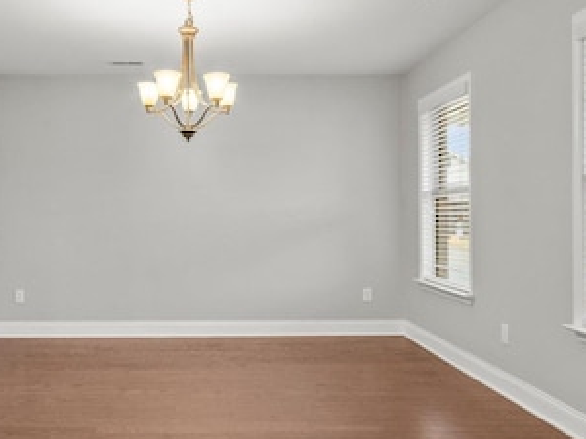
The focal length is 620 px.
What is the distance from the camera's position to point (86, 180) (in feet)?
18.8

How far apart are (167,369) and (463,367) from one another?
7.11ft

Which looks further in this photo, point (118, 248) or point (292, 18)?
point (118, 248)

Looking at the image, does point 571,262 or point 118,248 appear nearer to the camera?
point 571,262

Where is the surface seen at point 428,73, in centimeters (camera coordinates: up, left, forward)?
(125, -112, 548)

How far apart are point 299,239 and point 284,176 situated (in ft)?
2.02

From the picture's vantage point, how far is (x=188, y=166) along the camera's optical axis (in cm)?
586

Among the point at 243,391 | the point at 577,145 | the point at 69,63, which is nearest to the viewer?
the point at 577,145

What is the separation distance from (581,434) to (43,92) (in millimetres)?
4949

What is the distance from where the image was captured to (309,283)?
239 inches

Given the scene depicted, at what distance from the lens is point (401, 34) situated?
476 cm

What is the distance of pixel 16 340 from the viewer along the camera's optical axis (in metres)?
5.48

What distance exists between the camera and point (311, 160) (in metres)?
6.06

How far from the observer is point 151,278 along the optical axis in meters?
5.84

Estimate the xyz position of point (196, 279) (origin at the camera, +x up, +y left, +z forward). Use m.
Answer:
(-0.57, 0.94, 5.91)

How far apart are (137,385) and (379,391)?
1595 millimetres

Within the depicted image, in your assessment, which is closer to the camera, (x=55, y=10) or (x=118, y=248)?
(x=55, y=10)

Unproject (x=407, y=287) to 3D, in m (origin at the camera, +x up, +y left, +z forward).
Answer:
(-0.63, -1.04, 6.13)

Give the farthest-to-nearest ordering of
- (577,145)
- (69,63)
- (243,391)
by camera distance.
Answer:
(69,63) > (243,391) > (577,145)

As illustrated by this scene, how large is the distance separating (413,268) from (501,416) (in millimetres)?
2316

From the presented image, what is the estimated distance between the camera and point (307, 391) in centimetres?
416

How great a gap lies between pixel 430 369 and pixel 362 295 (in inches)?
55.5

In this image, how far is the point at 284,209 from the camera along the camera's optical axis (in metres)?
6.01
